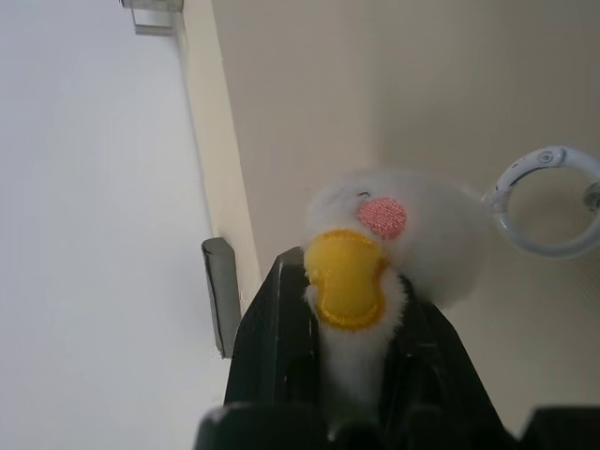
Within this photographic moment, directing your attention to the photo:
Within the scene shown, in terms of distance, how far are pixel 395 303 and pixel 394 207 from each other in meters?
0.019

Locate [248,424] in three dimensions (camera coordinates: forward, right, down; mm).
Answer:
(49, -7, 27)

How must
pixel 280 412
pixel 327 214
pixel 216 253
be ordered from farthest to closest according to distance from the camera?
1. pixel 216 253
2. pixel 327 214
3. pixel 280 412

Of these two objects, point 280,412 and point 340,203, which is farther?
point 340,203

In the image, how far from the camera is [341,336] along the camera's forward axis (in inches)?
2.38

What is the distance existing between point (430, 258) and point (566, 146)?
1.64 inches

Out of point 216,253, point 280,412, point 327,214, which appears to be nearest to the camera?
point 280,412

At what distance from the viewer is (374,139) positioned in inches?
5.98

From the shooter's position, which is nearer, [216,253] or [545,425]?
[545,425]

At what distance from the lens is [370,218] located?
2.75 inches

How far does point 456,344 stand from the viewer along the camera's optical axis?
6.3 cm

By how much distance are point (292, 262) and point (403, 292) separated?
0.022 m

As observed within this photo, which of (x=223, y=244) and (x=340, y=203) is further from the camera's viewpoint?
(x=223, y=244)

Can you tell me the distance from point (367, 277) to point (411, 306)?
0.42 inches

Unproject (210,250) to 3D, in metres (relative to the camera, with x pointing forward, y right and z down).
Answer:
(0.445, -0.108, 0.029)

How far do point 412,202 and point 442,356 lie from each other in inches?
1.16

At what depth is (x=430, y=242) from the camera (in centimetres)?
7.3

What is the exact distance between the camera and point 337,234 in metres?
0.066

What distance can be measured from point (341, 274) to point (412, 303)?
0.050 ft

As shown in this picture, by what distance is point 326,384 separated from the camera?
0.199 feet

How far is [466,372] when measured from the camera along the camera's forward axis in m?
0.059

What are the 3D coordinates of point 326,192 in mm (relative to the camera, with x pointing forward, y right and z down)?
(80, 6, -7)

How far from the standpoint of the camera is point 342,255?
0.064m
